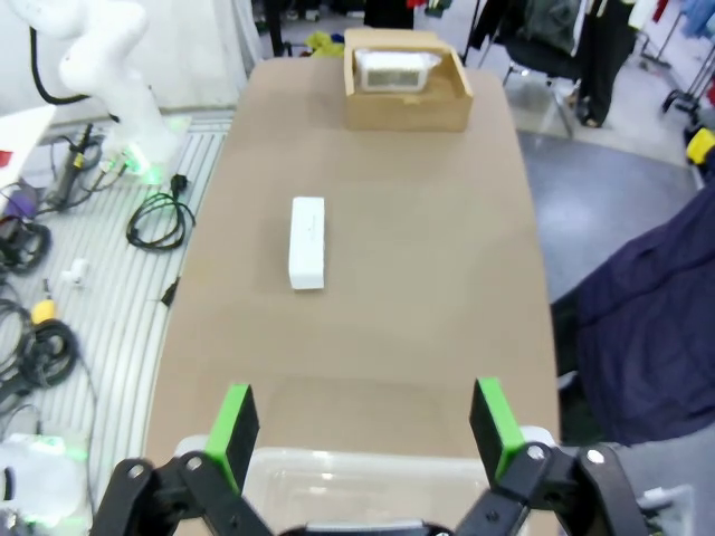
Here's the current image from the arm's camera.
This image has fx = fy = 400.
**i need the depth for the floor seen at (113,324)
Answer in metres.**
0.722

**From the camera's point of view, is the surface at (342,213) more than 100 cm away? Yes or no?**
No.

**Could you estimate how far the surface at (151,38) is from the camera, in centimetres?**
157.3

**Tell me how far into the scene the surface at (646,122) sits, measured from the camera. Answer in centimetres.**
223.7

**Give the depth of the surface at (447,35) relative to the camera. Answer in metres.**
2.370

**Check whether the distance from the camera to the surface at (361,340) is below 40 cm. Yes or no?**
No.

